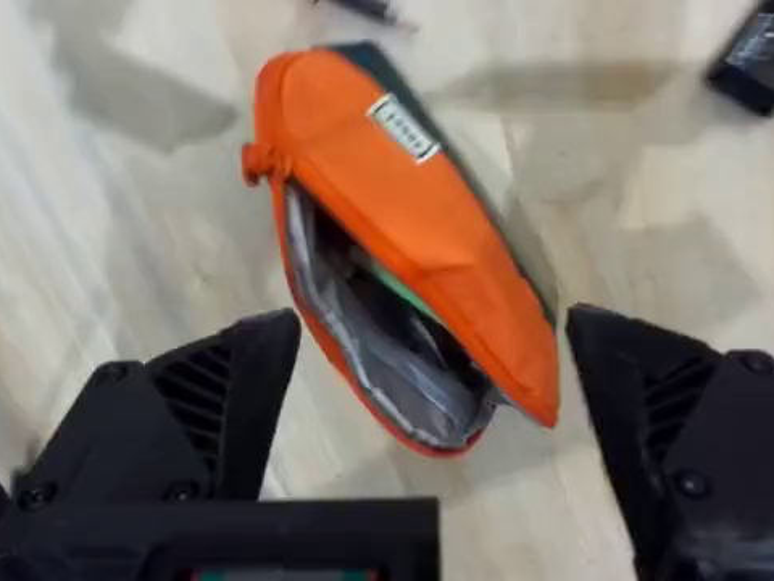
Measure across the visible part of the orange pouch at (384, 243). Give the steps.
Real span: about 22.7 cm
Opposite edges: (277, 58), (488, 420)
Apparent span = sqrt((488 - 277)^2 + (420 - 58)^2) = 419 px
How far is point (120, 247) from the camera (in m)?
0.380
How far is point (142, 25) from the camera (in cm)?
33.0
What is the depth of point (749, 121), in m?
0.315
